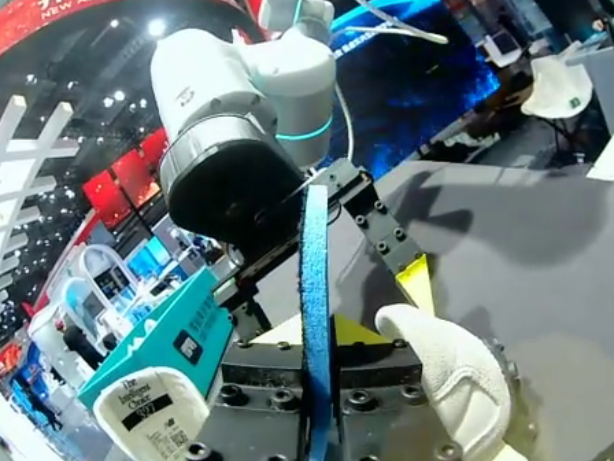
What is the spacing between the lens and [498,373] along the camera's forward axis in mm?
80

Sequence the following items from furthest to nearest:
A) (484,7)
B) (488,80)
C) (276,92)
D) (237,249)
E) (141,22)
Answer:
1. (141,22)
2. (484,7)
3. (488,80)
4. (276,92)
5. (237,249)

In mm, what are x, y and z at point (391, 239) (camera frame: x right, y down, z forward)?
(47, 5, 159)

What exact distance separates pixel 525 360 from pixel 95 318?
6010 millimetres

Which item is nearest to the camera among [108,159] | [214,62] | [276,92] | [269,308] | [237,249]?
[237,249]

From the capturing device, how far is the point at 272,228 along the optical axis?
19.1cm

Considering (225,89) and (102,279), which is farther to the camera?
(102,279)

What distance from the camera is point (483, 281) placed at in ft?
0.794

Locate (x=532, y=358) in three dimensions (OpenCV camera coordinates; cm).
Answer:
(15.0, 9.3, 14.0)

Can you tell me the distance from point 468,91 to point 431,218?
2.463 metres

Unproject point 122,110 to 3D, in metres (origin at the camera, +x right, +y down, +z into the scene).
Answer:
(-4.376, -2.648, 5.346)

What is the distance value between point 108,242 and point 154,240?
4.194ft

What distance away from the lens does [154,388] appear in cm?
13.2

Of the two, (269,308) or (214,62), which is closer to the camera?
(214,62)

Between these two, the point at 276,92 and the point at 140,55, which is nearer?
the point at 276,92

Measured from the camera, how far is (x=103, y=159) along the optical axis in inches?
221.84

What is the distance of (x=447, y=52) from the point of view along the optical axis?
2011 mm

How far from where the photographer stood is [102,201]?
567.6 cm

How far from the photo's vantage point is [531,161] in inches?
64.25

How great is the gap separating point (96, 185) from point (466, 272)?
758.2 cm

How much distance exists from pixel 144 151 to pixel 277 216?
726.8 cm

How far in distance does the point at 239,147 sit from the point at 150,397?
0.148 metres

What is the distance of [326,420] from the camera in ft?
0.248
